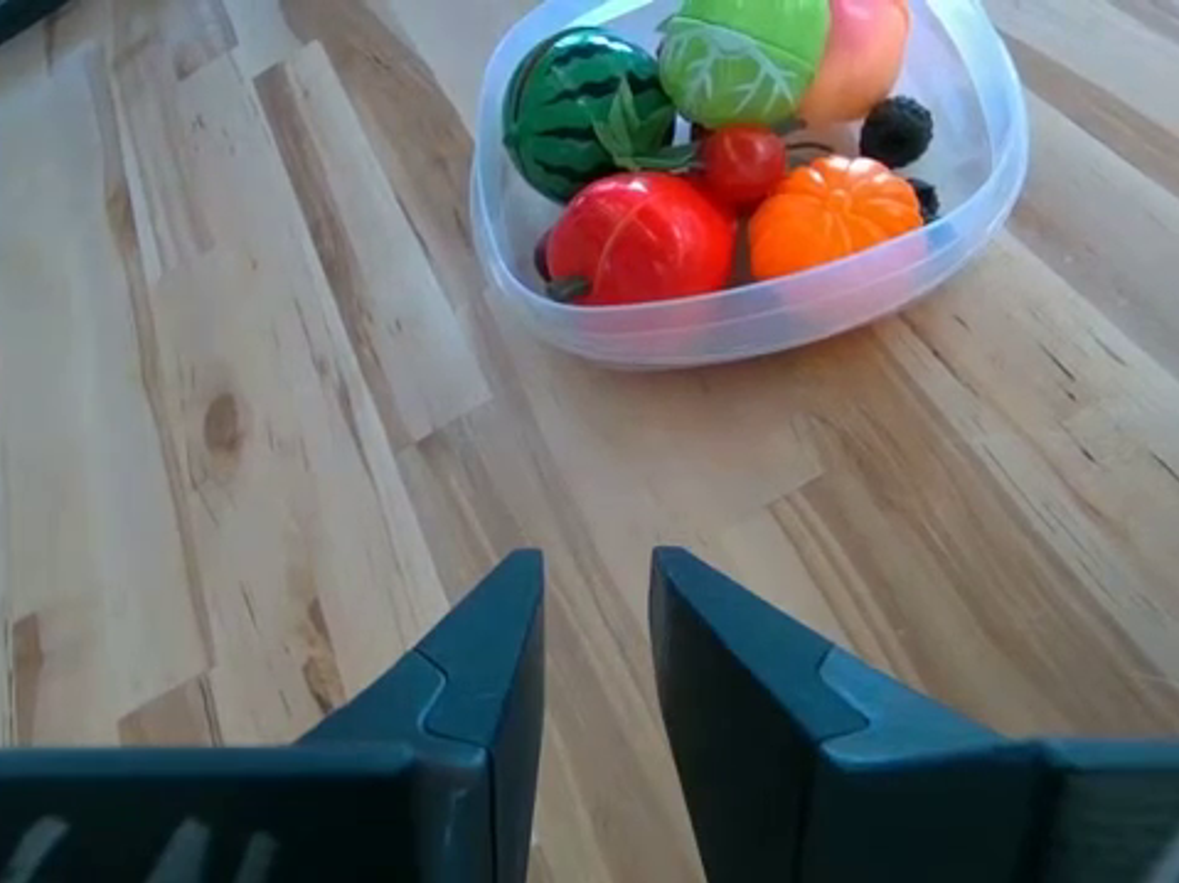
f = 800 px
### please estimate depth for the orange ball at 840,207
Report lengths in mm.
The orange ball at 840,207 sits about 255 mm away.

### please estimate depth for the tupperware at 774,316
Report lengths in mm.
The tupperware at 774,316 sits about 250 mm away.

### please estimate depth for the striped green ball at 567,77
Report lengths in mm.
The striped green ball at 567,77 sits about 282 mm away.

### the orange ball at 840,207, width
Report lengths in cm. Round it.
It measures about 3 cm.

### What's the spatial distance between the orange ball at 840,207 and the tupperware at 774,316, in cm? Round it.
Looks like 4 cm.

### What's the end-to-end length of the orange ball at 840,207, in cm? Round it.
About 5 cm.

